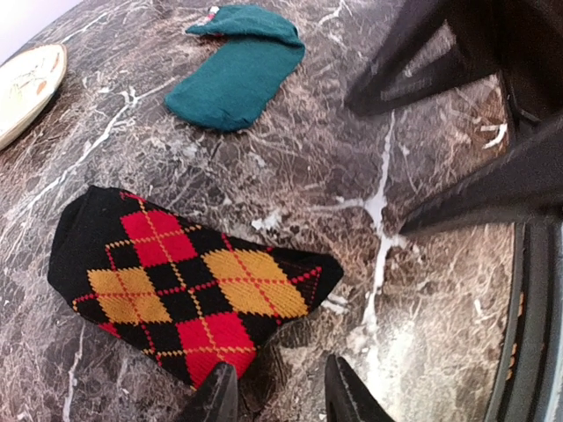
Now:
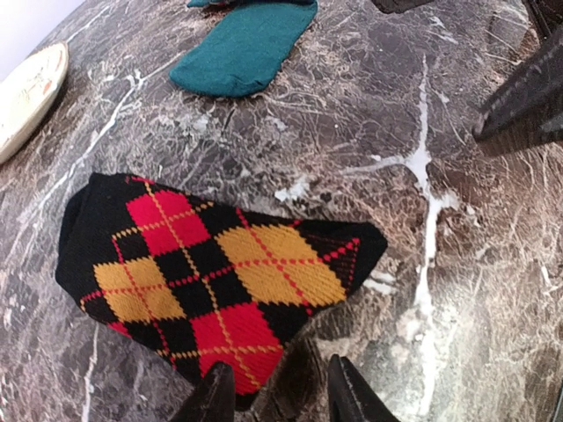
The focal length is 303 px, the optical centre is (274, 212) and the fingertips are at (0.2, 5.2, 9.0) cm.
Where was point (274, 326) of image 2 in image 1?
[250, 332]
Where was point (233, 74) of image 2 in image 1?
[223, 108]
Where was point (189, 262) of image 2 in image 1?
[177, 275]
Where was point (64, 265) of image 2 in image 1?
[58, 267]
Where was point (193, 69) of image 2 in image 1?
[187, 98]
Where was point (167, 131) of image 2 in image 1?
[158, 153]
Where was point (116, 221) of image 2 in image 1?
[110, 232]
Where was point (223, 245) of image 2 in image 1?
[208, 263]
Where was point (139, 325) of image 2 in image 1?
[127, 326]
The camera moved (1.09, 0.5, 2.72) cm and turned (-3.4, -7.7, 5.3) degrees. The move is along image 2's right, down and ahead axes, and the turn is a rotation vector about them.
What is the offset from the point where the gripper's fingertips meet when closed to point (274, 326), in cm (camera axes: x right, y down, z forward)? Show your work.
Match in image 1: (250, 332)
Lens distortion: small
Corrected for the turn = (250, 332) rotated by (3.4, 7.7, -5.3) degrees = (301, 312)
Parallax in x = 301 - 274 = 27 px
Pixels from centre = 301 - 274 = 27 px
Depth = (focal length · move right - pixels from centre · move ahead) / parallax = (303 · 1.09 - 27 · 2.72) / 27 = (330.27 - 73.44) / 27 = 256.83 / 27 = 9.5 cm
Right of the camera ≈ 0.0 cm
Down from the camera ≈ 3.8 cm
From the fingertips = (right, down, depth) - fingertips = (0.0, 3.8, 9.5) - (0.2, 5.2, 9.0) = (-0.2, -1.4, 0.5) cm
Would closing now pinch that exact spot? maybe
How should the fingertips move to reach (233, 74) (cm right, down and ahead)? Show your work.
Match in image 1: (223, 108)
Lens distortion: large, but it mostly cancels out here
Corrected for the turn = (223, 108) rotated by (3.4, 7.7, -5.3) degrees = (253, 93)
Parallax in x = 253 - 233 = 20 px
Pixels from centre = 253 - 274 = -21 px
Depth = (focal length · move right - pixels from centre · move ahead) / parallax = (303 · 1.09 - (-21) · 2.72) / 20 = (330.27 - (-57.12)) / 20 = 387.39 / 20 = 19.4 cm
Right of the camera ≈ -2.8 cm
Down from the camera ≈ -9.6 cm
From the fingertips = (right, down, depth) - fingertips = (-2.8, -9.6, 19.4) - (0.2, 5.2, 9.0) = (-3.0, -14.8, 10.4) cm
Would closing now pinch that exact spot? no
